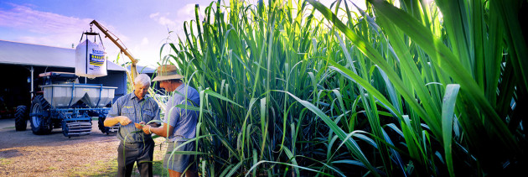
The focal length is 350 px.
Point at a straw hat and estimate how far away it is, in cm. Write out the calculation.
Location: (167, 73)
Endpoints: (156, 73), (183, 75)
Span in pixels = √((183 − 156)² + (75 − 73)²) = 27 px
Physical span ≈ 33.9 cm
Distance = focal length × physical span / span in pixels = 350 × 33.9 / 27 = 439.4 cm
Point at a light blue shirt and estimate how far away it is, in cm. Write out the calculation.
Location: (183, 114)
Endpoints: (179, 141), (184, 84)
Span in pixels = √((184 − 179)² + (141 − 84)²) = 57 px
Physical span ≈ 68.8 cm
Distance = focal length × physical span / span in pixels = 350 × 68.8 / 57 = 422.5 cm
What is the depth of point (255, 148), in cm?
295.7
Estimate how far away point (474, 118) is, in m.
2.375
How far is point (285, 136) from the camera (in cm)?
295.5
